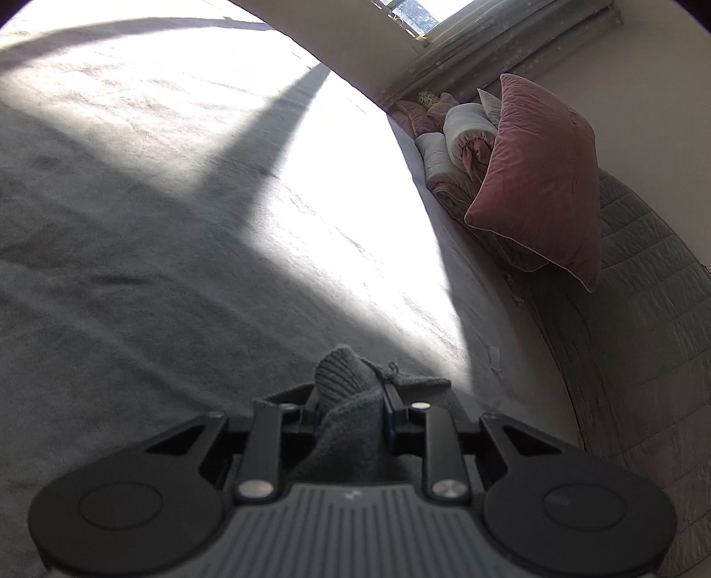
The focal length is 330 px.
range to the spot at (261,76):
44 centimeters
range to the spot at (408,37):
160 centimeters
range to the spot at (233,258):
20 centimeters
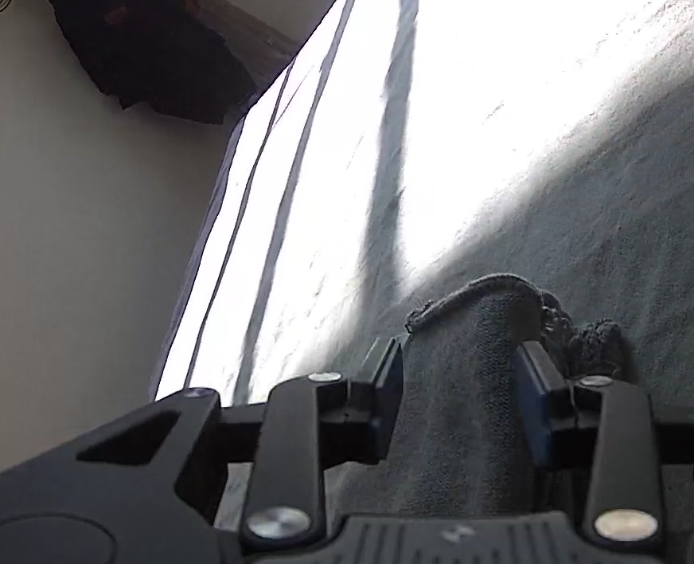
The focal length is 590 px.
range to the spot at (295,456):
8 centimeters
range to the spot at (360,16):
108 centimeters
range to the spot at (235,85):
238 centimeters
